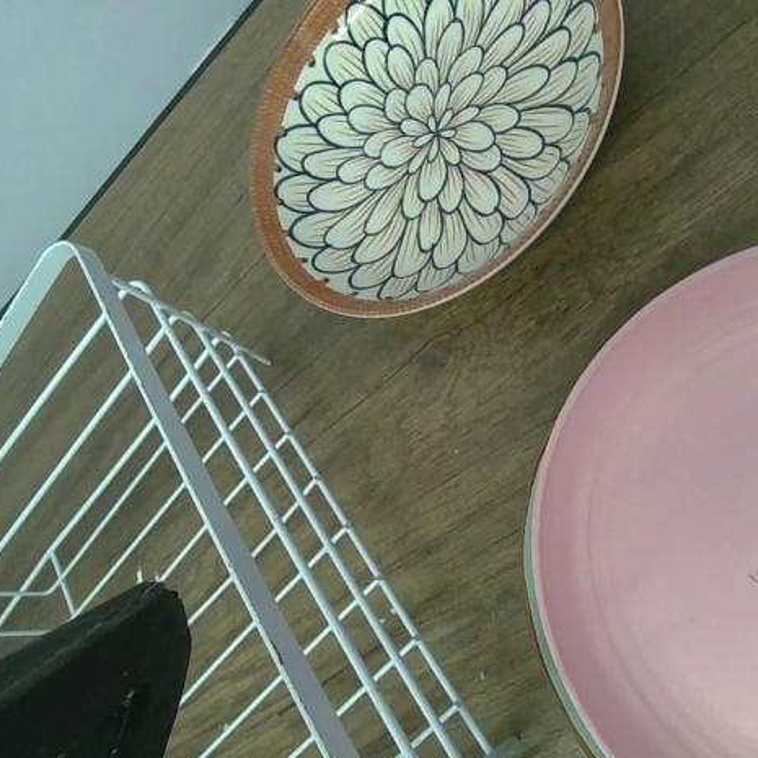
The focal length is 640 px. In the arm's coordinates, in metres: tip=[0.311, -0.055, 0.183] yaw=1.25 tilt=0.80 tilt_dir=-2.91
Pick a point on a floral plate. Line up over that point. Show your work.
Floral plate: pixel (432, 131)
Spot straight below the gripper: (684, 572)
Gap right in the image ≈ -0.109 m
Gap up in the image ≈ 0.213 m
Image right, in the arm's axes = (cos(yaw), sin(yaw)) = (cos(1.25), sin(1.25)) = (0.315, 0.949)
Image up, in the arm's axes = (-sin(yaw), cos(yaw)) = (-0.949, 0.315)
Move = gap right × image right + gap up × image up = -0.109 × (0.315, 0.949) + 0.213 × (-0.949, 0.315) = (-0.236, -0.036) m
Target = tip + move = (0.311, -0.055) + (-0.236, -0.036) = (0.075, -0.091) m
Distance to move = √((-0.236)² + (-0.036)²) = 0.239 m
Lined up already (within 0.02 m)? 0.239 ≥ 0.02, so no
